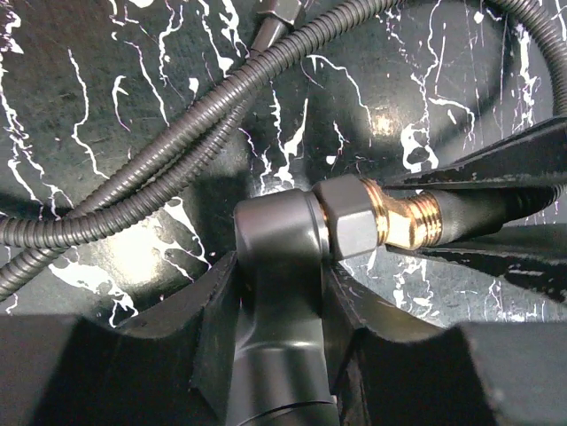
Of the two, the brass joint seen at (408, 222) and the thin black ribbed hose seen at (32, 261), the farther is the thin black ribbed hose.
